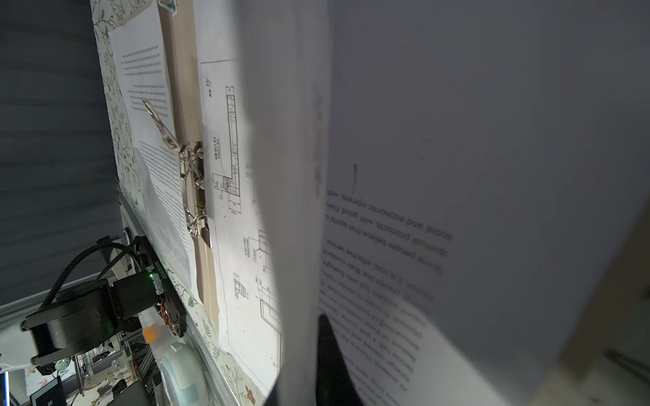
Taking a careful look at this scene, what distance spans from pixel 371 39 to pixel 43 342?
1.620 feet

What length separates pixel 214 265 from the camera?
22.4 centimetres

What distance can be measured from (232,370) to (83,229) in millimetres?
576

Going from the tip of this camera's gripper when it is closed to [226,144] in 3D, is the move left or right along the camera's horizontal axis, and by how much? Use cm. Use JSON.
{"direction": "left", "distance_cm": 6.0}

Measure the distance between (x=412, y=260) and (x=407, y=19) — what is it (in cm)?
8.1

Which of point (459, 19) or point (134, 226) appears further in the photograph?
point (134, 226)

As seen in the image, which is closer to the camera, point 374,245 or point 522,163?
point 522,163

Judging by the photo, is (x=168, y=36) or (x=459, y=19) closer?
(x=459, y=19)

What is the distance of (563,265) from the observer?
0.06 metres

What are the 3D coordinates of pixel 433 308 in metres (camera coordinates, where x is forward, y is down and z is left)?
(0.091, 0.041, -0.048)

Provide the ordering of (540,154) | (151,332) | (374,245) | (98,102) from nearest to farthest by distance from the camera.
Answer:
1. (540,154)
2. (374,245)
3. (98,102)
4. (151,332)

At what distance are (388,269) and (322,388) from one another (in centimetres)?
5.3

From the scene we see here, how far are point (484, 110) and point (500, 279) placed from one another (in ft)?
0.17

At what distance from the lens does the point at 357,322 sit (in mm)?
119

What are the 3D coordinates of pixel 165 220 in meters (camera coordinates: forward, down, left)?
(0.323, 0.029, 0.210)

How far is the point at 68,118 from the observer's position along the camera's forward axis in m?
0.45

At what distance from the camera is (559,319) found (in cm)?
6.8

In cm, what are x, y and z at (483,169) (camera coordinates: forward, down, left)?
(7.0, -0.8, -5.2)

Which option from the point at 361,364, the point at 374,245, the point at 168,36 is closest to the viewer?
the point at 374,245

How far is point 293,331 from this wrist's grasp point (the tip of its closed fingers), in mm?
75

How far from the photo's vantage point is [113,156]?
0.54 metres

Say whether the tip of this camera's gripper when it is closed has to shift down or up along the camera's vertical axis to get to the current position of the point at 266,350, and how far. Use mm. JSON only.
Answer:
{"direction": "down", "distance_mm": 68}

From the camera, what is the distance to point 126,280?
0.38 meters

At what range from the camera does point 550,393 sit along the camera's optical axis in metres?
0.07

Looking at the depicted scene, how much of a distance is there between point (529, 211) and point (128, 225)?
0.70m

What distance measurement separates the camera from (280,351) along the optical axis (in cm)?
17.6

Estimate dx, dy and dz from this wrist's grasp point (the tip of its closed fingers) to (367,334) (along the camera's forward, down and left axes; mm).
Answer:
(22, 15, -29)
